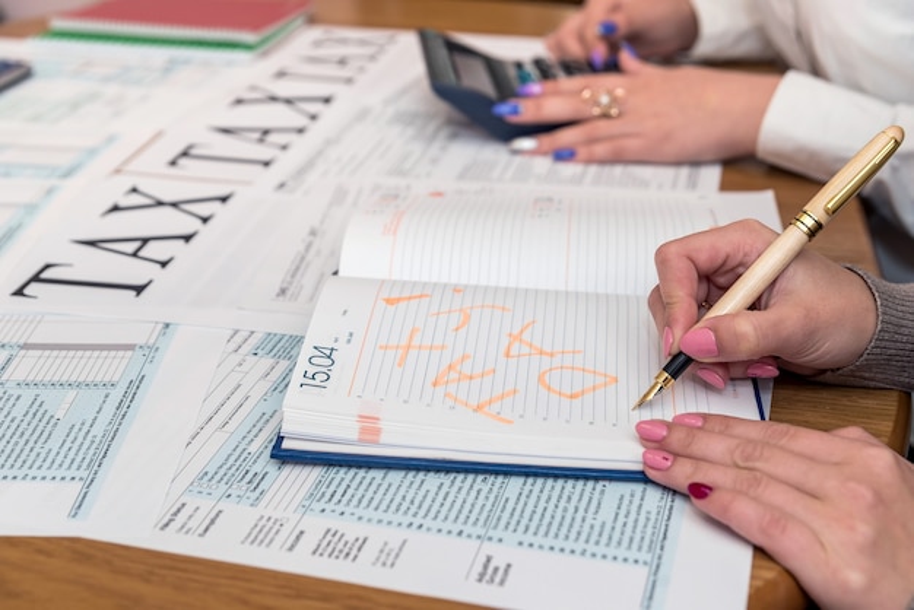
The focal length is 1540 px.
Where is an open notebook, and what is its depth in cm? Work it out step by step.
Position in the image: (497, 331)
Edge pixels: (291, 380), (777, 222)
Apparent size = √((777 − 291)² + (380 − 222)²) = 511 px
True size ≈ 20.5 cm
Depth = focal length × true size / apparent size = 1540 × 20.5 / 511 = 61.8 cm
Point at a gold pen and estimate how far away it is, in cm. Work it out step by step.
Position in the image: (790, 242)
Edge pixels: (632, 409), (898, 129)
Apparent size = √((898 − 632)² + (409 − 129)²) = 386 px
True size ≈ 15.2 cm
Depth = focal length × true size / apparent size = 1540 × 15.2 / 386 = 60.6 cm
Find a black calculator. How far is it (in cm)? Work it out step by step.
Position in the image: (486, 80)
Edge pixels: (425, 64), (592, 72)
Apparent size = √((592 − 425)² + (72 − 64)²) = 167 px
True size ≈ 9.8 cm
Depth = focal length × true size / apparent size = 1540 × 9.8 / 167 = 90.4 cm
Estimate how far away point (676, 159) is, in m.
0.842
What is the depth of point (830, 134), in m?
0.816
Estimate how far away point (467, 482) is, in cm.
56.7
